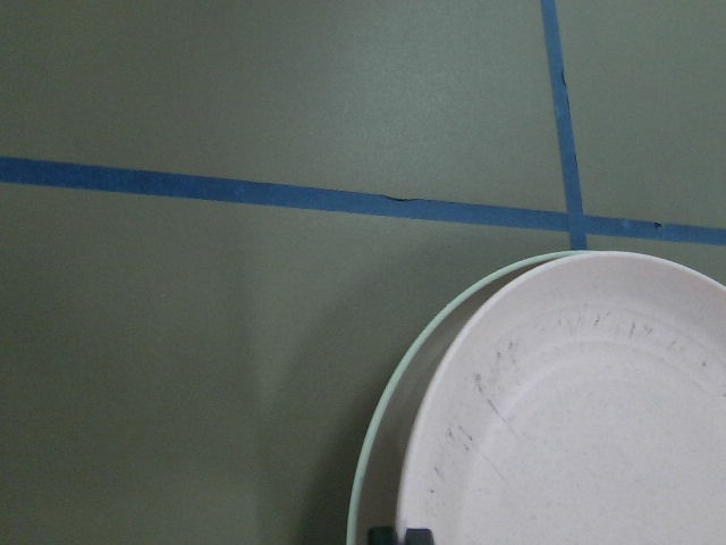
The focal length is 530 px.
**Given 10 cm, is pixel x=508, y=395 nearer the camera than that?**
no

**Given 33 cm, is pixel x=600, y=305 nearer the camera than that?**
yes

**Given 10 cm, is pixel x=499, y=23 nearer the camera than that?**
no

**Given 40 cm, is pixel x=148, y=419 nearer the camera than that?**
yes

